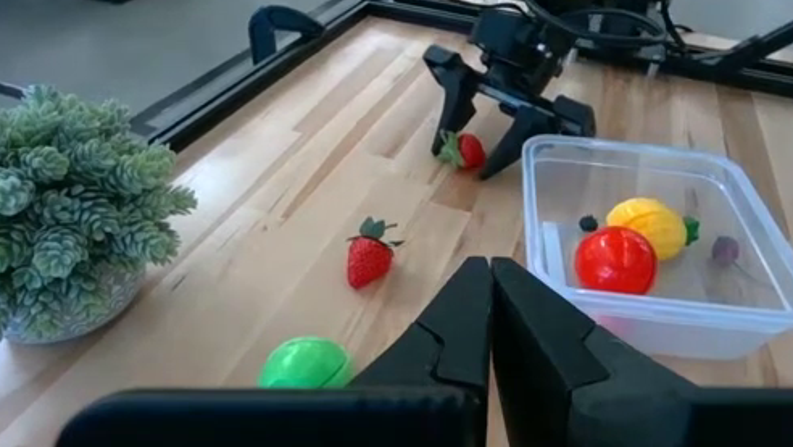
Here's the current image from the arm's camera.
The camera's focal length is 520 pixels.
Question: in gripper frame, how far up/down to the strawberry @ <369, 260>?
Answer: Down by 4.4 in

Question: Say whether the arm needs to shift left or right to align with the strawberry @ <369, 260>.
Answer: Left

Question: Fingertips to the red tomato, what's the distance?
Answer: 10.1 in

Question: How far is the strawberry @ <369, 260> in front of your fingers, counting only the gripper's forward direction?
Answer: 9.1 in

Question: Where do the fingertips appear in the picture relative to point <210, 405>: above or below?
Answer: Above

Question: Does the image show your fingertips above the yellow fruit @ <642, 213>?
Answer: No

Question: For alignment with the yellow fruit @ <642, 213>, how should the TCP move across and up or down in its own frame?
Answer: Right by 5.1 in and down by 3.5 in

